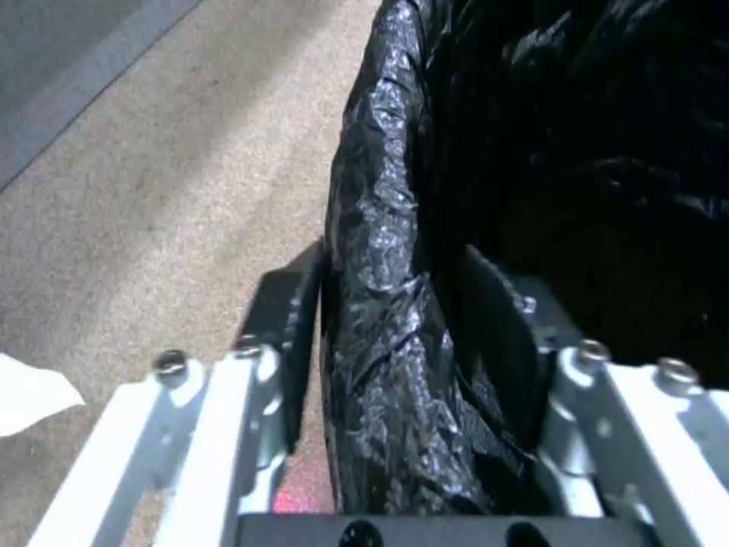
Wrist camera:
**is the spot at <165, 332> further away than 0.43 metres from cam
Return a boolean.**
false

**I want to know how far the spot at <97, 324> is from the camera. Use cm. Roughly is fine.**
roughly 32 centimetres

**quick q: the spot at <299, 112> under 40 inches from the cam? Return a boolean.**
true

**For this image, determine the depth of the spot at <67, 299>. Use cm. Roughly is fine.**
roughly 33 centimetres

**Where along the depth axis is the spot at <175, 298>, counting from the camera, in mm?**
roughly 337 millimetres

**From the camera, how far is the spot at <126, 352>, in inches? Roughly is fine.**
roughly 13 inches

